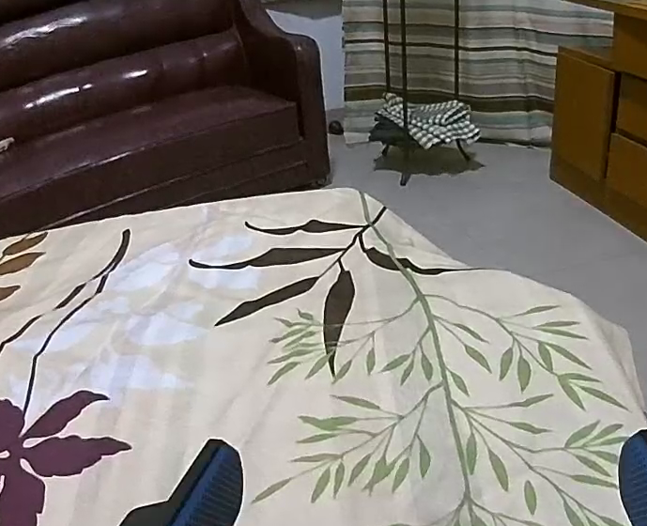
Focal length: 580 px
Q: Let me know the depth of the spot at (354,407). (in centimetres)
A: 27.9cm
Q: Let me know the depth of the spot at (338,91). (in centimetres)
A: 247.1cm
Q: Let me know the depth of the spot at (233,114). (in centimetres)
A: 181.9cm
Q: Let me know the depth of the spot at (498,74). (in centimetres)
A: 209.1cm
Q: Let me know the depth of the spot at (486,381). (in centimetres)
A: 28.0cm
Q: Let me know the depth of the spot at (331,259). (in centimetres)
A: 43.7cm
